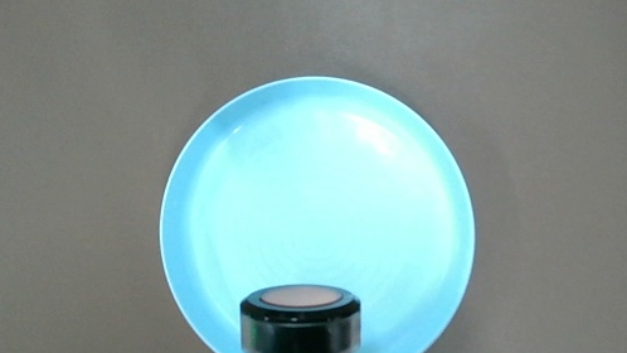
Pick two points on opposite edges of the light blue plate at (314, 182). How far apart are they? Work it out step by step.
True span ≈ 18.5 cm
Edges: (161, 208), (473, 239)
Apparent span = √((473 - 161)² + (239 - 208)²) = 314 px
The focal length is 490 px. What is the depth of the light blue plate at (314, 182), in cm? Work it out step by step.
Distance from the camera = focal length · true span / apparent span = 490 · 18.5 / 314 = 28.9 cm
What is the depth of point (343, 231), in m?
0.300
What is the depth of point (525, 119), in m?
0.291
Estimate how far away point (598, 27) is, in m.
0.283
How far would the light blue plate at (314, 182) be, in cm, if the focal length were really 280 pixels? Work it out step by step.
Distance from the camera = focal length · true span / apparent span = 280 · 18.5 / 314 = 16.5 cm
